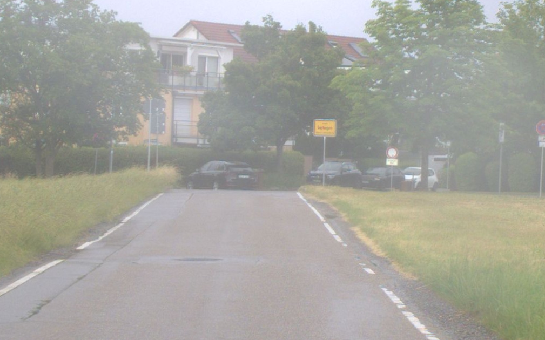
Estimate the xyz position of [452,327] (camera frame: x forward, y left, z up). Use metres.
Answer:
(17.89, -1.75, -1.51)

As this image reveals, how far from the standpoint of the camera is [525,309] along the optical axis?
56.5 feet

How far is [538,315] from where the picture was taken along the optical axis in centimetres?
1653

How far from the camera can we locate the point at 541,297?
18332 mm

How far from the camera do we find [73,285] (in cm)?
2194

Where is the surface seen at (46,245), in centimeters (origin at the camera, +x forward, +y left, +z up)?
(2926, 358, -119)

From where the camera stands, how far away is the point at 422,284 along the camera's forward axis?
23.0 metres

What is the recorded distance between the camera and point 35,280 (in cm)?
2284

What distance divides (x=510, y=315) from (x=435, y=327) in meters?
0.72

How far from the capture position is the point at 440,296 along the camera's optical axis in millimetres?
21081

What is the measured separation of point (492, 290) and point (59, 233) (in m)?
13.5

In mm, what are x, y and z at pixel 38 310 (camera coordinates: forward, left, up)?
(18535, 2352, -1402)

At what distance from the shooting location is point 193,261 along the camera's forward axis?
26.7m

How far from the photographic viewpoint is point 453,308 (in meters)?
19.6

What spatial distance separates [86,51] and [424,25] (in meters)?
15.7
